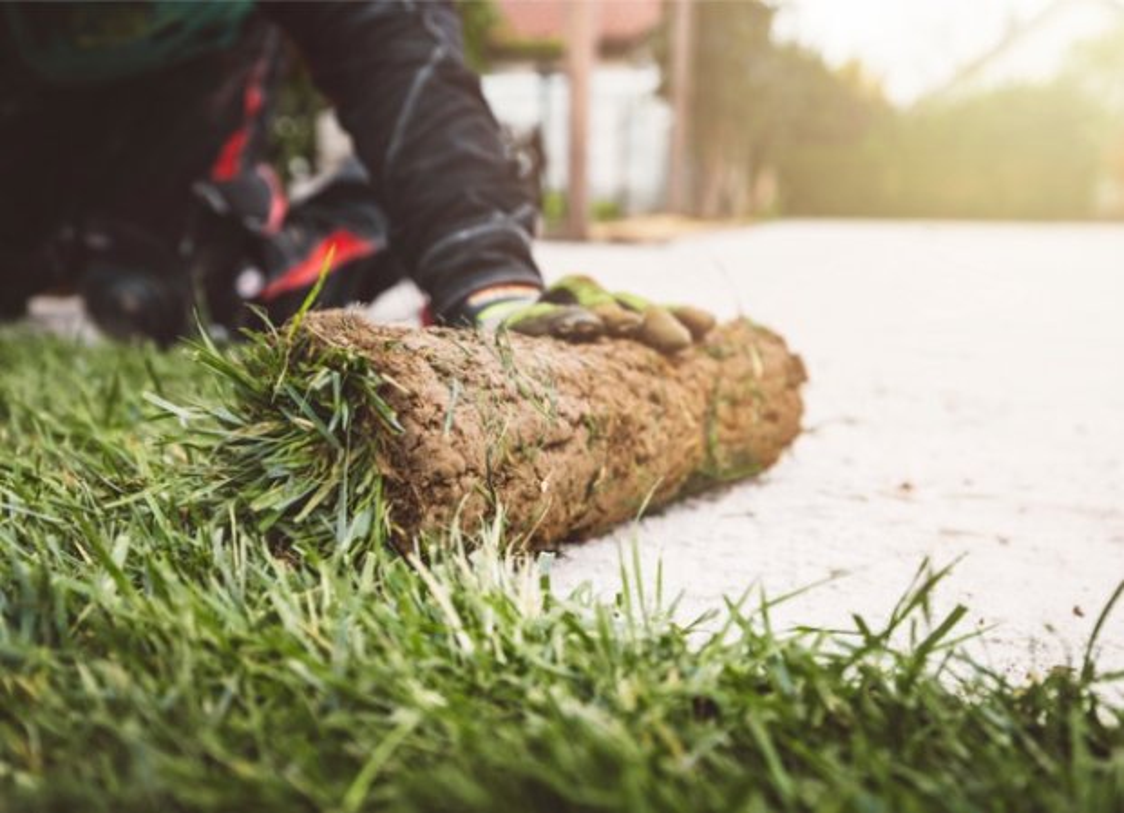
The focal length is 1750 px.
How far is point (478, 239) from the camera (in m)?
1.638
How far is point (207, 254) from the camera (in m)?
2.153
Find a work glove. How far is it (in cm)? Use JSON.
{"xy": [598, 315], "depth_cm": 148.2}
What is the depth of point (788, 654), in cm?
112.7
